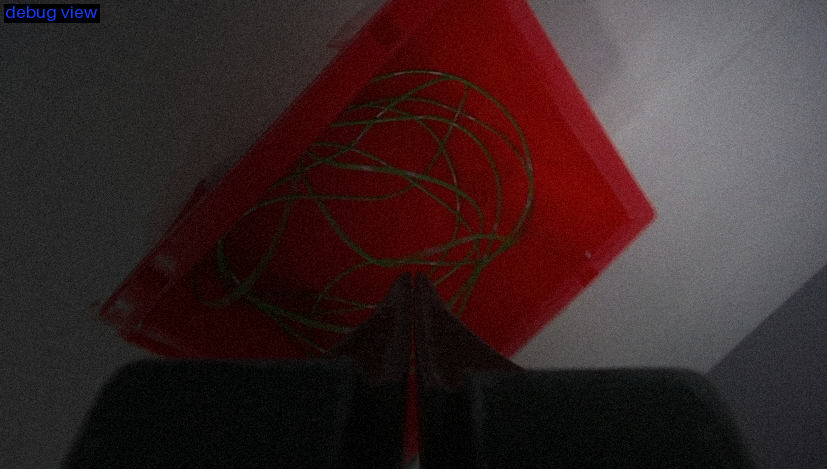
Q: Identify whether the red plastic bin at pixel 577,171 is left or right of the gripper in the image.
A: Right
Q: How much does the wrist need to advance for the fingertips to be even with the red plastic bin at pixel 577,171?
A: 3.6 centimeters
